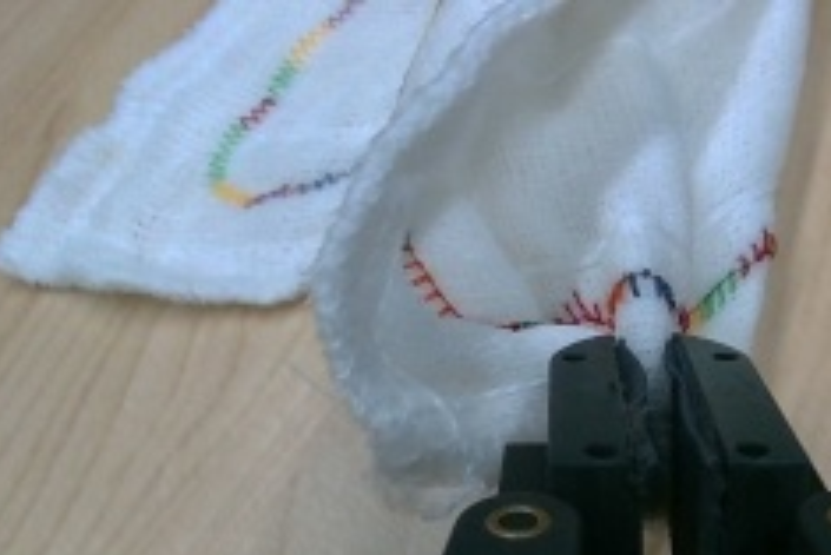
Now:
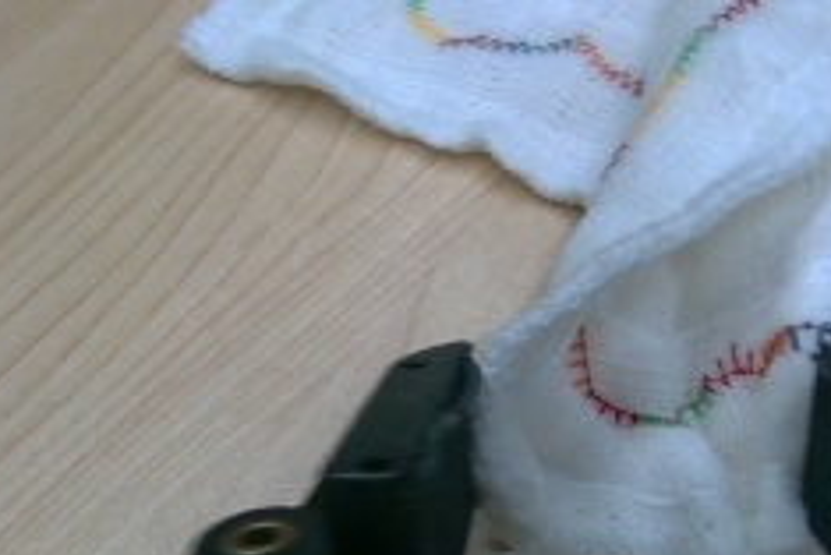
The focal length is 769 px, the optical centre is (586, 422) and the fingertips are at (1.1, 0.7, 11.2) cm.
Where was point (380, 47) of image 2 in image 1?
[187, 226]
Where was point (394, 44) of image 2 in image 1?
[199, 219]
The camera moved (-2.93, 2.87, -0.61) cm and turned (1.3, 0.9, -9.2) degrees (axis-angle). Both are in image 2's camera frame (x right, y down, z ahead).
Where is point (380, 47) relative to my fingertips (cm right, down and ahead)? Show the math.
Same point in image 1: (187, 226)
Lens distortion: small
With the camera's turn undone = (187, 226) rotated by (-1.3, -0.9, 9.2) degrees = (210, 181)
Disparity in x = 210 - 380 = -170 px
Pixels from centre = 210 - 586 = -376 px
Depth = (focal length × move right - pixels from centre × move ahead) / disparity = (769 × (-2.93) - (-376) × (-0.61)) / (-170) = (-2253.17 - 229.36) / (-170) = -2482.53 / (-170) = 14.6 cm
Right of the camera = (x - centre x) × depth / focal length = (380 - 586) × 14.6 / 769 = -3.9 cm
Down from the camera = (y - centre y) × depth / focal length = (47 - 422) × 14.6 / 769 = -7.1 cm
From the fingertips = (right, down, depth) - fingertips = (-3.9, -7.1, 14.6) - (1.1, 0.7, 11.2) = (-5.0, -7.8, 3.4) cm
Between the fingers? no
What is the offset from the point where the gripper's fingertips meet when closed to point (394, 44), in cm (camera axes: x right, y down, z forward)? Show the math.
Same point in image 1: (199, 219)
Lens distortion: small
With the camera's turn undone = (199, 219) rotated by (-1.3, -0.9, 9.2) degrees = (223, 176)
Disparity in x = 223 - 394 = -171 px
Pixels from centre = 223 - 586 = -363 px
Depth = (focal length × move right - pixels from centre × move ahead) / disparity = (769 × (-2.93) - (-363) × (-0.61)) / (-171) = (-2253.17 - 221.43) / (-171) = -2474.6 / (-171) = 14.5 cm
Right of the camera = (x - centre x) × depth / focal length = (394 - 586) × 14.5 / 769 = -3.6 cm
Down from the camera = (y - centre y) × depth / focal length = (44 - 422) × 14.5 / 769 = -7.1 cm
From the fingertips = (right, down, depth) - fingertips = (-3.6, -7.1, 14.5) - (1.1, 0.7, 11.2) = (-4.7, -7.8, 3.3) cm
Between the fingers? no
